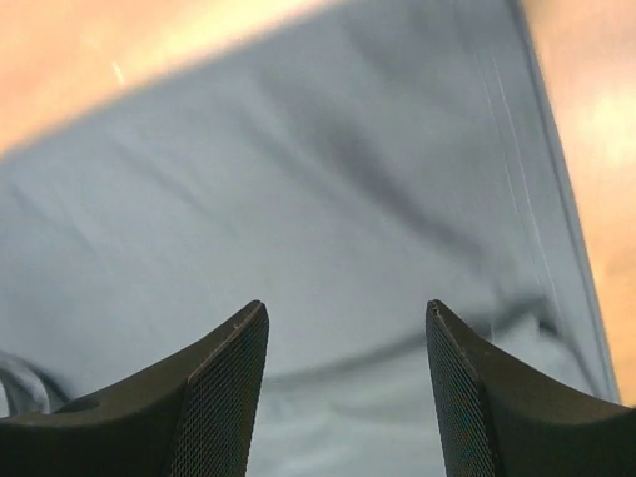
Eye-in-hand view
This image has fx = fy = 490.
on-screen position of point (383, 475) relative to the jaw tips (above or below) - below
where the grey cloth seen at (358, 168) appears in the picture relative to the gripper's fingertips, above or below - above
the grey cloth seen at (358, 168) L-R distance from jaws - 0.004 metres to the right
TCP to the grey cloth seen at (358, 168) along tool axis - 0.099 metres
